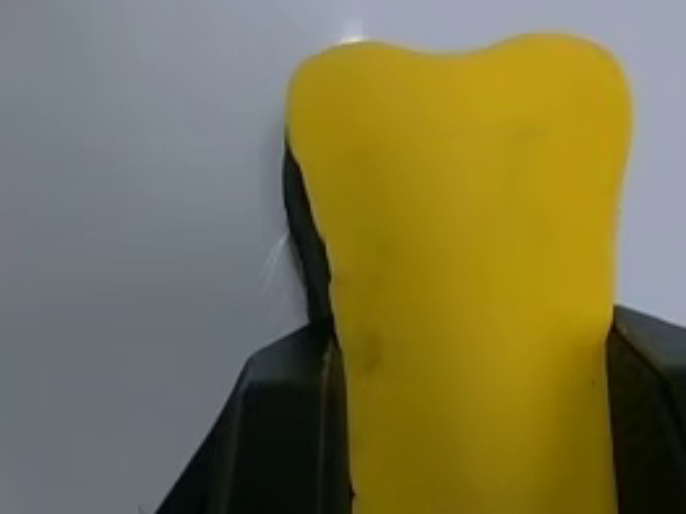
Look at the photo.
What is the distance between the camera and the spot at (395, 457) (millimeters)?

90

Is it more than 180 mm from the camera to the spot at (402, 319)?

no

Let me know the depth of the spot at (183, 277). Measure in millimeters.

113

depth check: the spot at (160, 3) beyond the spot at (418, 170)?

yes

Is the spot at (478, 452) further away from the camera than the spot at (92, 230)?

no

Estimate the distance that separates the spot at (402, 319) and the spot at (478, 452). Measure in millimeters.

14

Distance from the spot at (183, 277) to the spot at (418, 170) (millimeters)?

30

